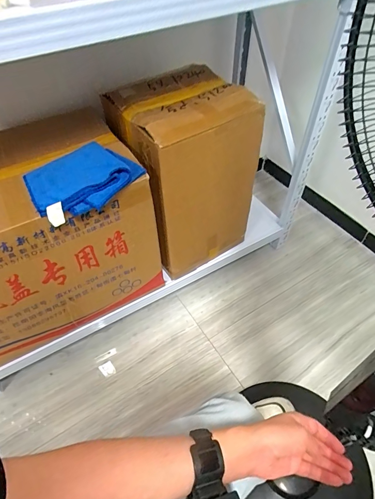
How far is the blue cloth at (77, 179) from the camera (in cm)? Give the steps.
Opposite edges: (39, 215), (142, 166)
Physical span ≈ 24.6 cm
Span in pixels = √((142 − 39)² + (215 − 166)²) = 114 px
Focal length ≈ 320 px
Distance from the camera = focal length × physical span / span in pixels = 320 × 24.6 / 114 = 69.1 cm
